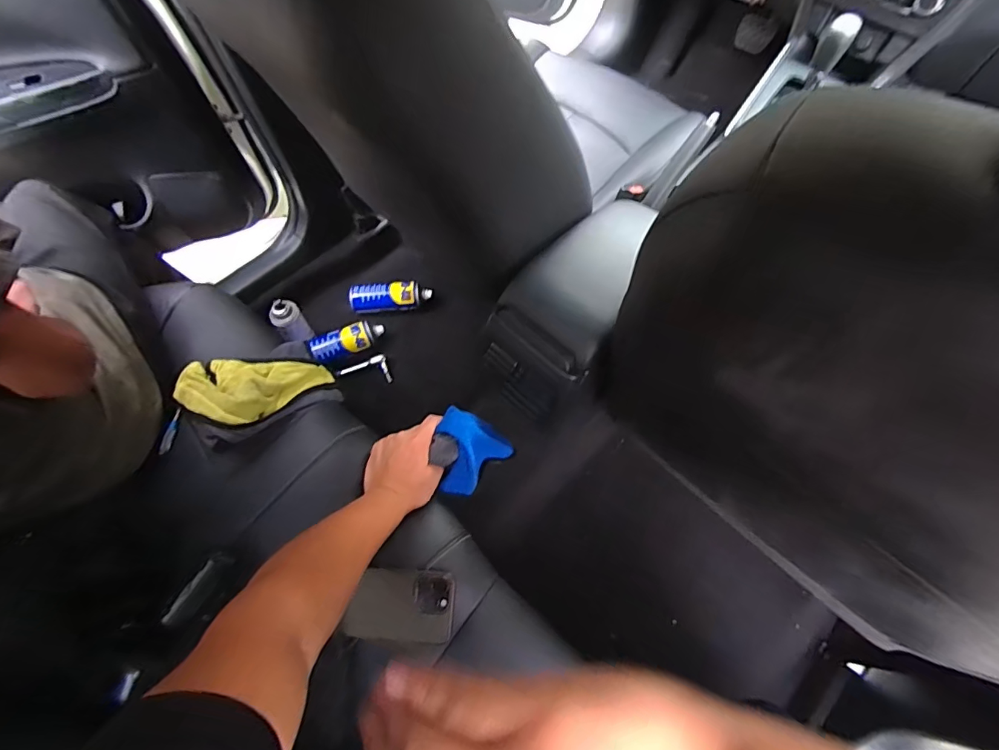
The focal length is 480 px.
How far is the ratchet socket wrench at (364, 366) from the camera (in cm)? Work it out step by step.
Edge pixels: (335, 373), (393, 380)
Physical size across the view ≈ 13.2 cm
Apparent size = √((393 - 335)² + (380 - 373)²) = 58 px
Depth = focal length · physical size / apparent size = 480 · 13.2 / 58 = 109.2 cm
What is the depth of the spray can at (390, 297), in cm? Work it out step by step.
Edge pixels: (348, 300), (433, 293)
Physical size across the view ≈ 20.3 cm
Apparent size = √((433 - 348)² + (300 - 293)²) = 85 px
Depth = focal length · physical size / apparent size = 480 · 20.3 / 85 = 114.6 cm
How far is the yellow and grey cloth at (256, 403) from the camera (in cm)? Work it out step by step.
Edge pixels: (192, 423), (326, 368)
Physical size across the view ≈ 21.0 cm
Apparent size = √((326 - 192)² + (423 - 368)²) = 145 px
Depth = focal length · physical size / apparent size = 480 · 21.0 / 145 = 69.5 cm
